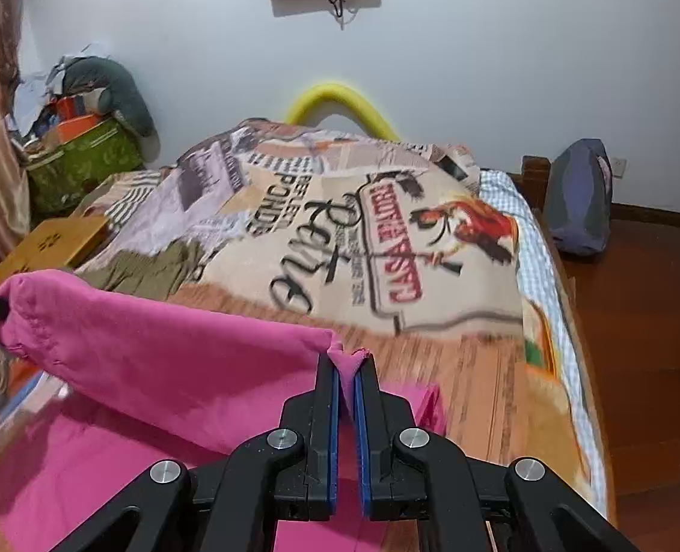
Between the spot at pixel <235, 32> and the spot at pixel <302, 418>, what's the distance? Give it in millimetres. Roughly 1608 millimetres in a straight line.
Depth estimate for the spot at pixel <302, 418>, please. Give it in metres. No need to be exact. About 0.09 metres.
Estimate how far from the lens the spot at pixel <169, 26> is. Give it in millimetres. Depth: 1242 millimetres.
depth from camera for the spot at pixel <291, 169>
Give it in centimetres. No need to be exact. Roughly 67 centimetres from the viewpoint.
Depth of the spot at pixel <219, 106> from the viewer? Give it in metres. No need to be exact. 1.47 metres, roughly.
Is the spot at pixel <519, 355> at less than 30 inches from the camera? Yes
